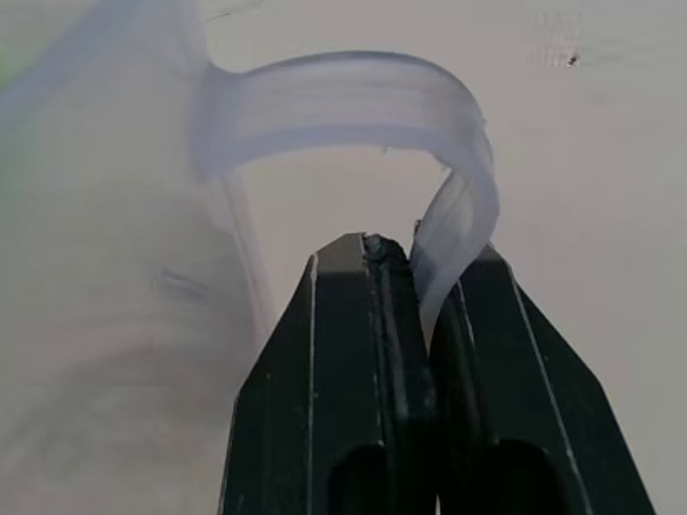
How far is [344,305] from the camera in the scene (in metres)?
0.068

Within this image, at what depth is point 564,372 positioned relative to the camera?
0.205 ft

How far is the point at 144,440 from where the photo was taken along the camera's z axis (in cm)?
14.2

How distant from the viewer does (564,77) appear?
0.220m

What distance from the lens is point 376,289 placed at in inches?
2.78

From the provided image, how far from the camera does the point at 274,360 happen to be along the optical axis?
6.6 cm

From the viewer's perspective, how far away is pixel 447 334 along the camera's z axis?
2.59 inches

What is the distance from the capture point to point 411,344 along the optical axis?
65 mm

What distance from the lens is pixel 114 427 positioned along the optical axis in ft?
0.474
